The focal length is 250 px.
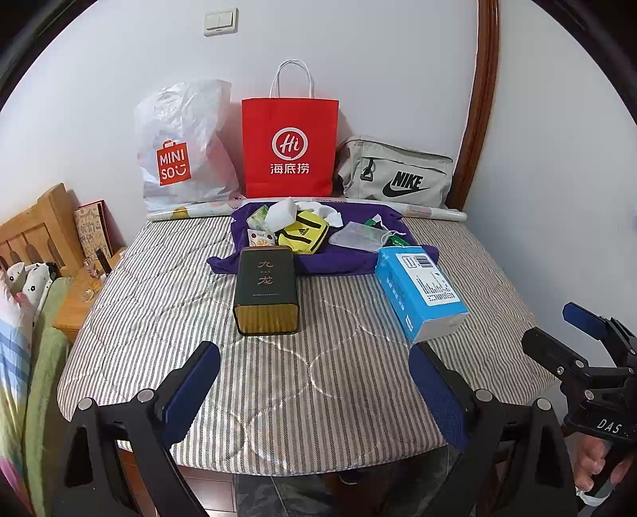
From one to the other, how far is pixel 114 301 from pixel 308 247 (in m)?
0.372

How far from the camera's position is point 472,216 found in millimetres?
723

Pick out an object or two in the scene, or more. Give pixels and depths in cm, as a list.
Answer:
- bed [167, 302]: 34.4 cm

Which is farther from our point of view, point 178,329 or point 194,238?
point 194,238

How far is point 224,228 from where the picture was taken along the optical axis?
0.510 m

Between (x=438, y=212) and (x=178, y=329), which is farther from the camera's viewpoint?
(x=438, y=212)

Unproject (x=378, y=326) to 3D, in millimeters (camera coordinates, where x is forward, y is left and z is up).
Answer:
(340, -93, -74)

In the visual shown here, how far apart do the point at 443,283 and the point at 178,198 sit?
58.0 centimetres

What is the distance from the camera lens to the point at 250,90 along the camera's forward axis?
1.620ft

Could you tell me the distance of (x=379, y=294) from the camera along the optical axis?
15.46 inches

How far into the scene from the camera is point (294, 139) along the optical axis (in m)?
0.516

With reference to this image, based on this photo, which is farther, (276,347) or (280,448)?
(276,347)

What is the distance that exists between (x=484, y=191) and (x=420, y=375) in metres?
0.830

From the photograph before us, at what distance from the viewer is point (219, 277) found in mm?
396

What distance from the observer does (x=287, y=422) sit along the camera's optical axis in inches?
9.20

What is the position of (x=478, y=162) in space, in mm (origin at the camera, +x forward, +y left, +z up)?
(641, -569, 391)

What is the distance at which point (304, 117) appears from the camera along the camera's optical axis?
482mm

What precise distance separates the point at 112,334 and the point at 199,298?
0.543 ft
